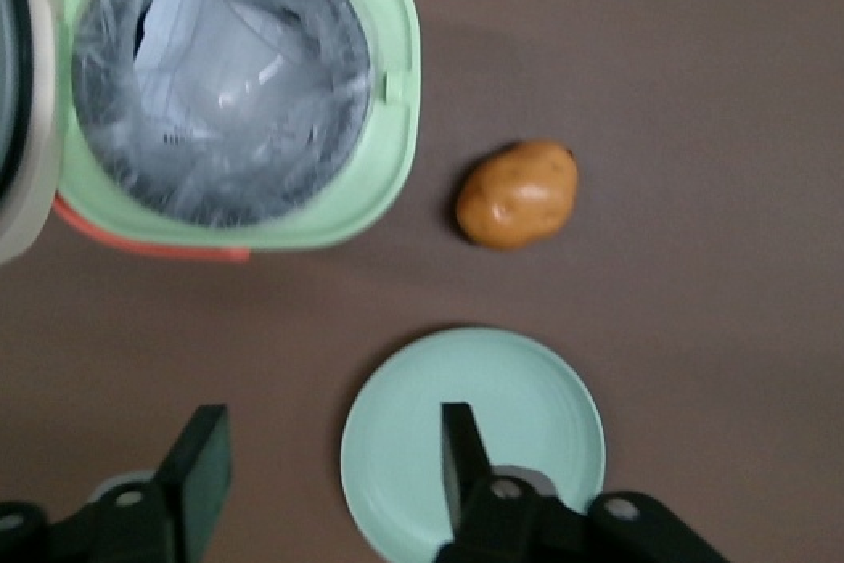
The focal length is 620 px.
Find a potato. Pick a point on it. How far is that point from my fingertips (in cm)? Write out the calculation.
Where the fingertips would meet: at (339, 415), depth ~ 15.5 cm
Potato: at (516, 200), depth ~ 42.2 cm
Ahead = object depth - fingertip depth = 42.2 - 15.5 = 26.7 cm
Right of the fingertips ~ 10.4 cm
Down from the fingertips ~ -5.4 cm
Distance = sqrt(ahead**2 + right**2 + down**2) = sqrt(26.7**2 + 10.4**2 + (-5.4)**2) = 29.2 cm
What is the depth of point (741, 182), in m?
0.48
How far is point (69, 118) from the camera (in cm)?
28.8
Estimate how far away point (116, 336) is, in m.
0.47
